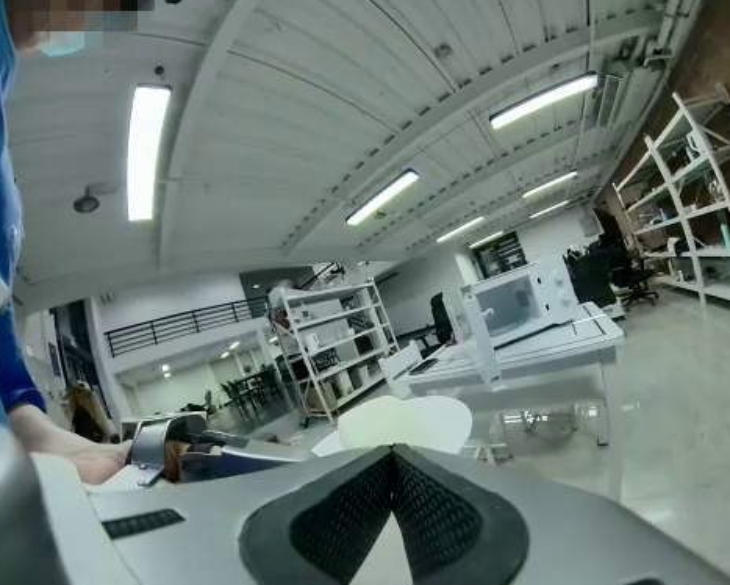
Input: What's the depth to the white box-shaped appliance near x=524, y=301?
A) 0.77 metres
B) 0.08 metres
C) 0.36 metres
D) 0.17 metres
Output: A
Input: what depth is point x=297, y=207 at
A) 6.01 metres
B) 3.21 metres
Output: B
Input: Does point x=319, y=216 or point x=393, y=310 sit farther from the camera?
A) point x=393, y=310
B) point x=319, y=216
Output: A
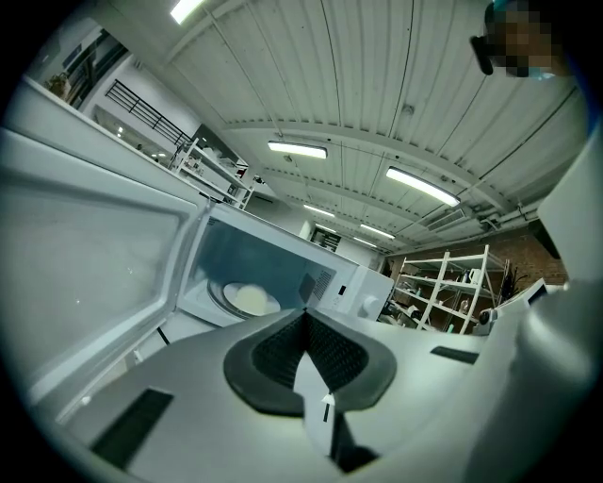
Input: What's the depth to point x=387, y=249?
A) 4.32 metres
B) 7.04 metres
Output: A
Input: what depth is the dish near x=250, y=298 at
A) 0.19 metres
B) 0.31 metres
C) 0.12 metres
D) 0.51 metres
Output: B
Input: Does point x=286, y=220 or point x=310, y=184 sit farther from the camera?
A) point x=286, y=220
B) point x=310, y=184
Output: A
